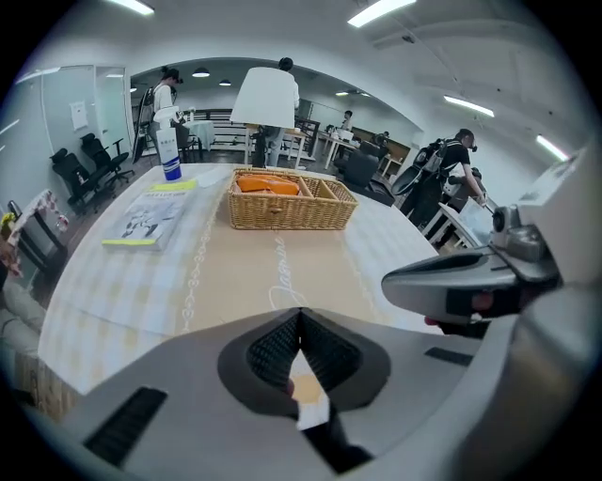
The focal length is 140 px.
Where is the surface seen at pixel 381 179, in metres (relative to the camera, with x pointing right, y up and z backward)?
(2.694, 2.025, -4.160)

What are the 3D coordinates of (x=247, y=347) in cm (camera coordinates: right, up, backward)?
(-2.3, -4.7, -5.2)

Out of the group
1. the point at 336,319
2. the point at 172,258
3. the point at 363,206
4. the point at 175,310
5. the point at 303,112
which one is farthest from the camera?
the point at 303,112

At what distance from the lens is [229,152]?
2834 mm

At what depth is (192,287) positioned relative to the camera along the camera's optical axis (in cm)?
18.9

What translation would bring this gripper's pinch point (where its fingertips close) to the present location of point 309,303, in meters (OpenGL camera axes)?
(0.007, -0.052, -0.113)

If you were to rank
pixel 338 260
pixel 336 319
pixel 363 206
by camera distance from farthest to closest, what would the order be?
pixel 363 206
pixel 338 260
pixel 336 319

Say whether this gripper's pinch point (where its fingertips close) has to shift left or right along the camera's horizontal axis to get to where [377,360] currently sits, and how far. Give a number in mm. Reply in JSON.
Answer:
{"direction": "right", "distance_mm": 21}

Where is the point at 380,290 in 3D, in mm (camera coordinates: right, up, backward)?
(171, -108, -271)

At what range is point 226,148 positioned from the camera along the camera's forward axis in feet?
9.13

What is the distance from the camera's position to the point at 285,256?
281mm

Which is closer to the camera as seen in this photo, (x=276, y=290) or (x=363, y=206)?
(x=276, y=290)

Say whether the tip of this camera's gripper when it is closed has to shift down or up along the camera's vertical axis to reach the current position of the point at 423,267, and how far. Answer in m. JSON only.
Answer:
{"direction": "up", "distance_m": 0.030}

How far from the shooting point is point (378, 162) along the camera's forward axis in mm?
581

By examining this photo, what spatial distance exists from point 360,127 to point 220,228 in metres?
6.18

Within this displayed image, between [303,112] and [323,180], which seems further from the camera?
[303,112]

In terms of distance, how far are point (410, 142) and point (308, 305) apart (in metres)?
6.28

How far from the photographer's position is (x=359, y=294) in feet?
0.84

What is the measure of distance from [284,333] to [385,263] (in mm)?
343

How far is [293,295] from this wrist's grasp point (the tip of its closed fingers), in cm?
12.6

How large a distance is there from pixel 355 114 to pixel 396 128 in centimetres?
157.5

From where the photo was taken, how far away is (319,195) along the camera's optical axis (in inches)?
16.01

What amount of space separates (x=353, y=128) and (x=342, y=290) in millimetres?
6156

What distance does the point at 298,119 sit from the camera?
313.6 centimetres

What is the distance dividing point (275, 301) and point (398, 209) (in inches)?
28.64

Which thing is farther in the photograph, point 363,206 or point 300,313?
point 363,206

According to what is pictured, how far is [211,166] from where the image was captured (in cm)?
50.5
